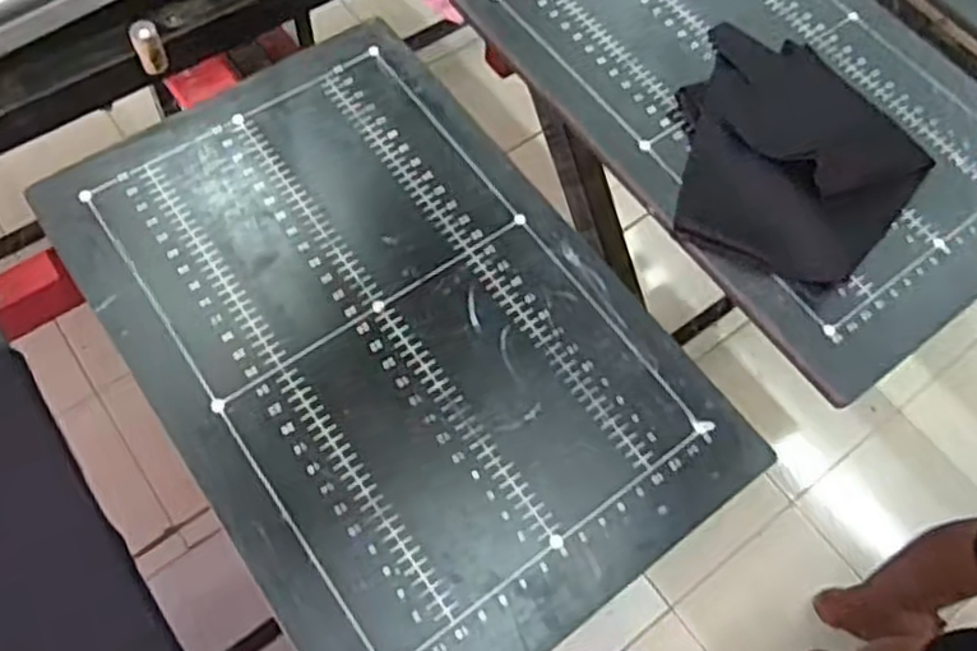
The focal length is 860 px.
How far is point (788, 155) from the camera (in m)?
0.834
